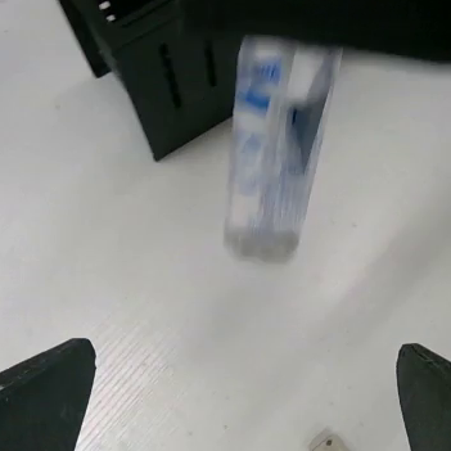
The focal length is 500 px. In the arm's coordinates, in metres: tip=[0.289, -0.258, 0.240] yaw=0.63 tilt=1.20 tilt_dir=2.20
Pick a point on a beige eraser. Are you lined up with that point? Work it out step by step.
Beige eraser: pixel (327, 447)
Going straight down, the gripper lands at: (251, 415)
Offset right in the image ≈ 0.052 m
Offset up in the image ≈ -0.022 m
Image right, in the arm's axes = (cos(yaw), sin(yaw)) = (cos(0.63), sin(0.63)) = (0.808, 0.589)
Image up, in the arm's axes = (-sin(yaw), cos(yaw)) = (-0.589, 0.808)
Move = offset right * image right + offset up * image up = 0.052 * (0.808, 0.589) + (-0.022) * (-0.589, 0.808) = (0.055, 0.013) m
New position = tip + move = (0.289, -0.258) + (0.055, 0.013) = (0.344, -0.245) m
Length of the move = sqrt(0.055^2 + 0.013^2) = 0.057 m
Lined up (within 0.02 m)? 0.057 >= 0.02, so no
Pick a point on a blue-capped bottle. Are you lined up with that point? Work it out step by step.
Blue-capped bottle: pixel (284, 77)
Going straight down, the gripper lands at: (251, 415)
Offset right in the image ≈ 0.011 m
Offset up in the image ≈ 0.069 m
Image right, in the arm's axes = (cos(yaw), sin(yaw)) = (cos(0.63), sin(0.63)) = (0.808, 0.589)
Image up, in the arm's axes = (-sin(yaw), cos(yaw)) = (-0.589, 0.808)
Move = offset right * image right + offset up * image up = 0.011 * (0.808, 0.589) + 0.069 * (-0.589, 0.808) = (-0.032, 0.062) m
New position = tip + move = (0.289, -0.258) + (-0.032, 0.062) = (0.257, -0.196) m
Length of the move = sqrt((-0.032)^2 + 0.062^2) = 0.070 m
Lined up (within 0.02 m)? 0.070 >= 0.02, so no
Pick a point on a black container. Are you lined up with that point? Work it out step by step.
Black container: pixel (176, 75)
Going straight down, the gripper lands at: (251, 415)
Offset right in the image ≈ -0.052 m
Offset up in the image ≈ 0.216 m
Image right, in the arm's axes = (cos(yaw), sin(yaw)) = (cos(0.63), sin(0.63)) = (0.808, 0.589)
Image up, in the arm's axes = (-sin(yaw), cos(yaw)) = (-0.589, 0.808)
Move = offset right * image right + offset up * image up = -0.052 * (0.808, 0.589) + 0.216 * (-0.589, 0.808) = (-0.169, 0.144) m
New position = tip + move = (0.289, -0.258) + (-0.169, 0.144) = (0.120, -0.114) m
Length of the move = sqrt((-0.169)^2 + 0.144^2) = 0.222 m
Lined up (within 0.02 m)? 0.222 >= 0.02, so no
